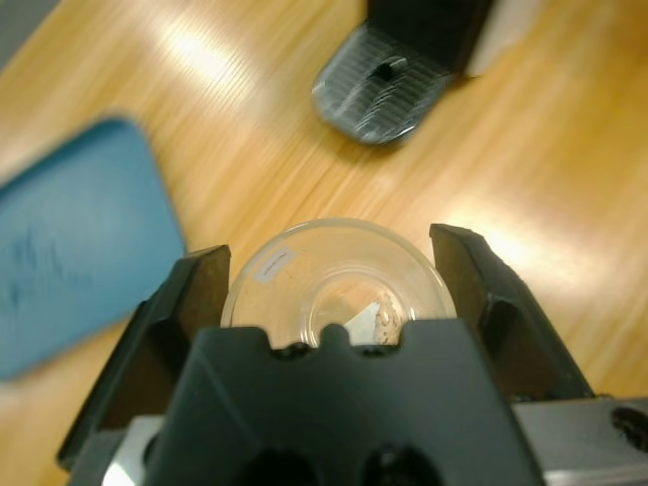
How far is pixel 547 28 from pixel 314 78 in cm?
19.2

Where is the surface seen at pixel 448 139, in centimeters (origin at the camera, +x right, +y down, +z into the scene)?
(9.1, -9.6, 23.3)

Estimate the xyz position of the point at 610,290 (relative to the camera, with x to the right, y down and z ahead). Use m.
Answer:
(0.191, 0.019, 0.203)

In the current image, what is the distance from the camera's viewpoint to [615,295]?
0.662ft

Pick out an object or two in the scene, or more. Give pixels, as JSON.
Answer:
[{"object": "clear round glass", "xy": [337, 288]}]

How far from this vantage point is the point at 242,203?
24.7 cm

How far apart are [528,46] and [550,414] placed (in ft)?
0.977

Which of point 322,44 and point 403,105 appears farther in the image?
point 322,44

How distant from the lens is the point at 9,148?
0.285m

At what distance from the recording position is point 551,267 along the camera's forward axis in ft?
0.689

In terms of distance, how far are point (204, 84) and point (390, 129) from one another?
6.94 inches

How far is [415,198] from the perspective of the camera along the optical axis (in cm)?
23.0

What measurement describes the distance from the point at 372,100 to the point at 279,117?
0.081 meters

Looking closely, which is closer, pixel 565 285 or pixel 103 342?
pixel 565 285

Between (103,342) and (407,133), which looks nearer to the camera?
(407,133)

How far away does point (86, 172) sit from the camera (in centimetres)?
26.8

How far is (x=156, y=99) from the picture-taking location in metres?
0.271

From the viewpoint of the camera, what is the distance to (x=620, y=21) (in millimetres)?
229
